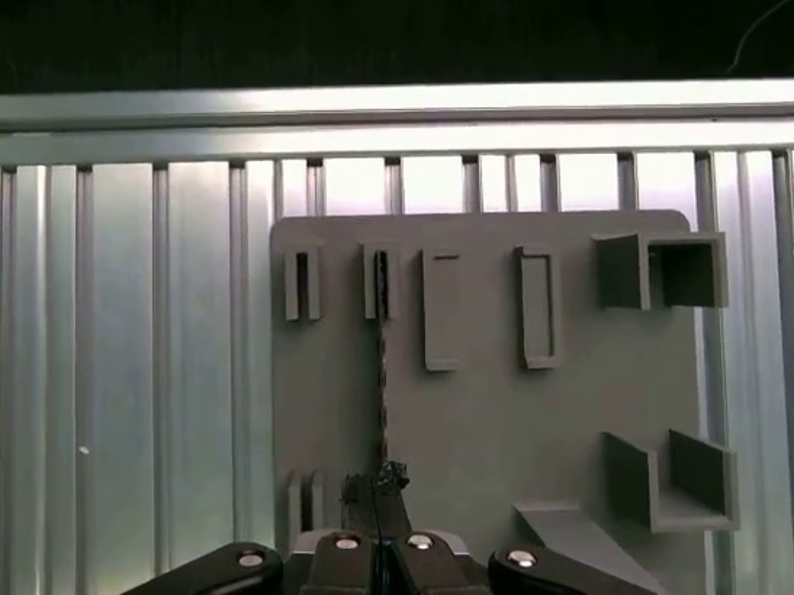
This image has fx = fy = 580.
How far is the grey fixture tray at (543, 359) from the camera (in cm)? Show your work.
Actual span ≈ 20.7 cm
Opposite edges: (274, 410), (697, 402)
Span in pixels = sqrt((697 - 274)^2 + (410 - 402)^2) = 423 px
Depth = focal length * actual span / span in pixels = 580 * 20.7 / 423 = 28.4 cm
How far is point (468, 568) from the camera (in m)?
0.111
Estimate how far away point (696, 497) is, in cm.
25.8
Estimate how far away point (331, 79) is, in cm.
111.6
